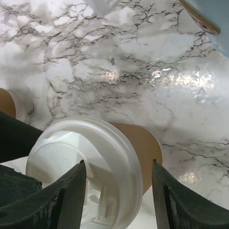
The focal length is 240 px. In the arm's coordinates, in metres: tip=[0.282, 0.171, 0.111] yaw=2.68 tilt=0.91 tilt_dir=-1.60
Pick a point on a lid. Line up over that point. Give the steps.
Lid: at (89, 142)
Where the gripper would land: (118, 169)
Gap right in the picture ≈ -0.016 m
Gap up in the picture ≈ 0.017 m
Picture right, in the arm's axes = (cos(yaw), sin(yaw)) = (cos(2.68), sin(2.68)) = (-0.895, 0.445)
Picture up, in the arm's axes = (-sin(yaw), cos(yaw)) = (-0.445, -0.895)
Move = gap right · picture right + gap up · picture up = -0.016 · (-0.895, 0.445) + 0.017 · (-0.445, -0.895) = (0.007, -0.022) m
Target = tip + move = (0.282, 0.171) + (0.007, -0.022) = (0.289, 0.149) m
Length of the move = √(0.007² + (-0.022)²) = 0.023 m
Lined up before the move (within 0.02 m)? 0.023 ≥ 0.02, so no
